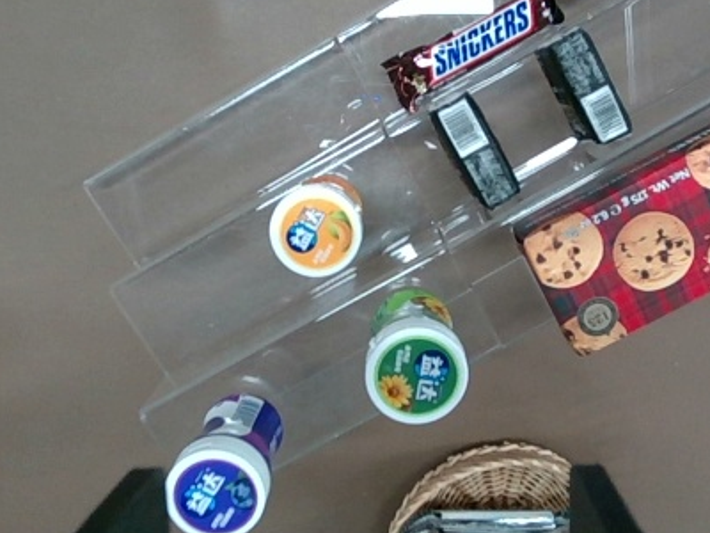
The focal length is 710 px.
distant one of the surface at column 577, row 471, the surface at column 414, row 70: surface at column 414, row 70
the surface at column 54, row 389 distance from viewpoint (cm): 63
depth order the surface at column 146, row 448 vs the surface at column 105, row 6 - farther: surface at column 146, row 448
sensor-to-surface at column 270, row 100 distance (cm): 55
range to the surface at column 16, row 389 (cm): 63
